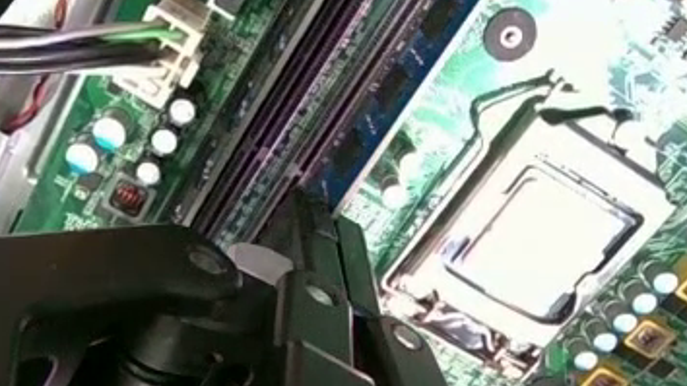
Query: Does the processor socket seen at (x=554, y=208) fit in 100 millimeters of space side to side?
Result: Yes
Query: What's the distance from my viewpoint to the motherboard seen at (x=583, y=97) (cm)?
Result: 18.1
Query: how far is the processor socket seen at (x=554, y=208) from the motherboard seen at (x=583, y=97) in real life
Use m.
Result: 0.027
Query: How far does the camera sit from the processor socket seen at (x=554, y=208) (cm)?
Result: 19.1
